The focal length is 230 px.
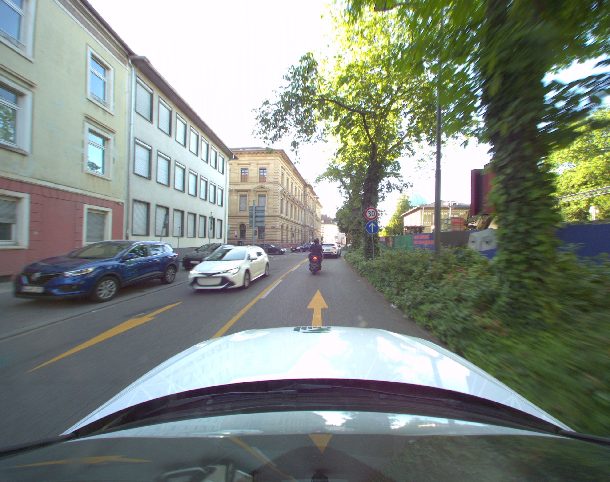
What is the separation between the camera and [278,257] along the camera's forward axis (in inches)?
969

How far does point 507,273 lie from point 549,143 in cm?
160

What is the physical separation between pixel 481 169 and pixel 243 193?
38315 millimetres

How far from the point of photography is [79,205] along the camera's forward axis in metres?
9.82

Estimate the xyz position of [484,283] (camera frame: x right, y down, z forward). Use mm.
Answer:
(2675, 660, 3476)

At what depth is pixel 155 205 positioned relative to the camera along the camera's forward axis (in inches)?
575

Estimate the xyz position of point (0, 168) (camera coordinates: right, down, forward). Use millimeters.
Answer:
(-9855, -2230, 7283)

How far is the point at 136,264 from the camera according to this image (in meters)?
7.10

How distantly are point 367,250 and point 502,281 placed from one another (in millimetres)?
8491

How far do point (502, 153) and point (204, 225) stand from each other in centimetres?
2203

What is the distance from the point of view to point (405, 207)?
241ft

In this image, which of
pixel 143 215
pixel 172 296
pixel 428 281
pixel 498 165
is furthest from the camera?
pixel 143 215

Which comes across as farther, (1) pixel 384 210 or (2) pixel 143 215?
(2) pixel 143 215

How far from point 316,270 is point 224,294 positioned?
485 centimetres

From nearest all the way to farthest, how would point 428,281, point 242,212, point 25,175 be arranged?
point 428,281
point 25,175
point 242,212

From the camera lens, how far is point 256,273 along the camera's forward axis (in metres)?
8.80

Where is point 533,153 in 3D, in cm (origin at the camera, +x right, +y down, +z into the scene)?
(296, -113, 302)

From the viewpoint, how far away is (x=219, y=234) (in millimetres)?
24838

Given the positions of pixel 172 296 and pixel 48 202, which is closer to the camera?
pixel 172 296

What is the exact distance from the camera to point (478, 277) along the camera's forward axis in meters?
3.31

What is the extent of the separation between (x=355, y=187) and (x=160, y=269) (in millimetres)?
9601

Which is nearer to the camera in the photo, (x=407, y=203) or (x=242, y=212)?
(x=242, y=212)

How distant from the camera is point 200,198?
20.3 meters
